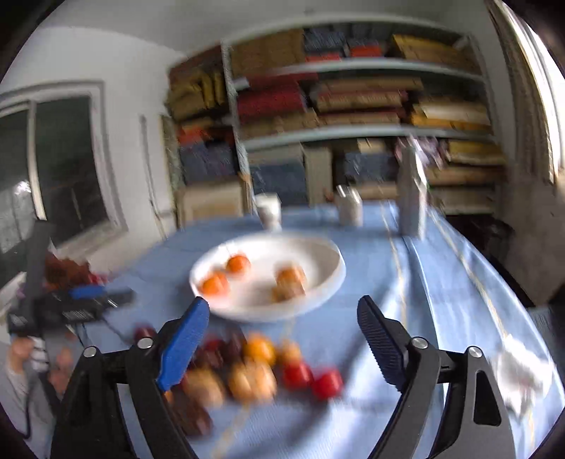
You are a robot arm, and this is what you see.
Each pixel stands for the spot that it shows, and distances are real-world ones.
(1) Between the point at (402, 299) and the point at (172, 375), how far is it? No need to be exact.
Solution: About 0.30 m apart.
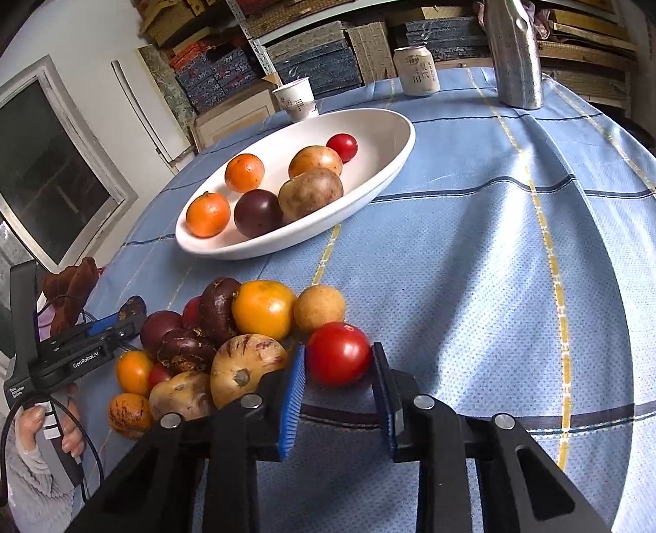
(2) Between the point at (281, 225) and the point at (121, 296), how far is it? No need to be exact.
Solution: About 0.28 m apart.
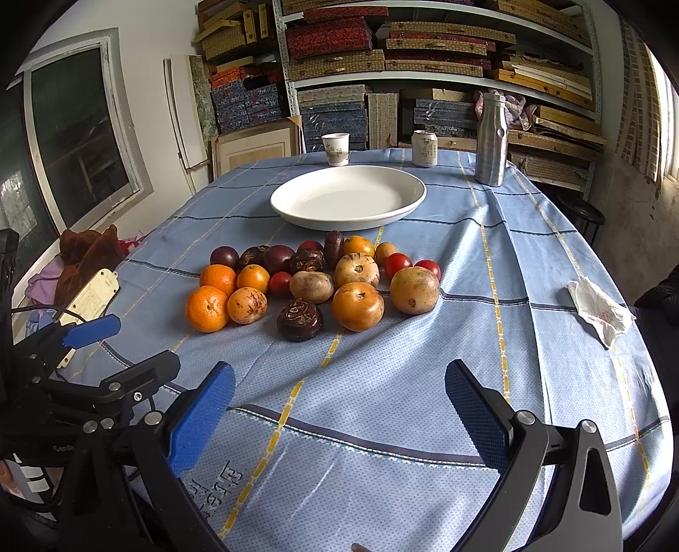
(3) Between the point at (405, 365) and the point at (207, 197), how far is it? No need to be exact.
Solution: About 0.62 m apart.
